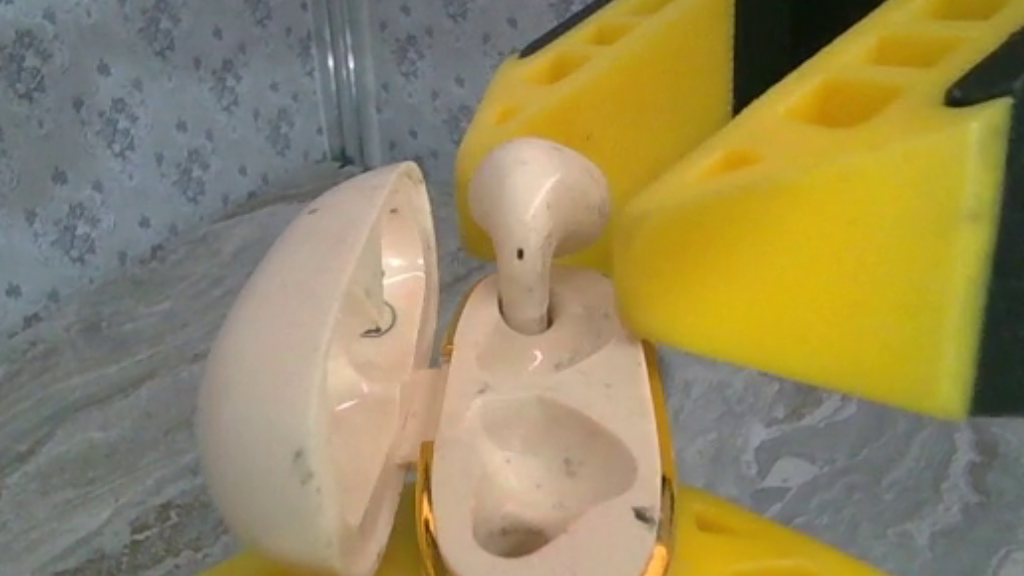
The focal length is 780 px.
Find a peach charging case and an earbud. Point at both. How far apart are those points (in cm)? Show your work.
Peach charging case: pixel (531, 439), depth: about 7.4 cm
Earbud: pixel (535, 193), depth: about 8.9 cm
Offset across the image: about 2.4 cm
Depth offset = 8.9 - 7.4 = 1.5 cm
Total distance = sqrt(offset across the image^2 + depth offset^2) = sqrt(2.4^2 + 1.5^2) = 2.8 cm
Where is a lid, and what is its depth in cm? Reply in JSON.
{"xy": [307, 400], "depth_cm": 5.4}
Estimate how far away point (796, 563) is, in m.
0.07
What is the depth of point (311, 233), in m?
0.07
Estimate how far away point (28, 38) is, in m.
0.53
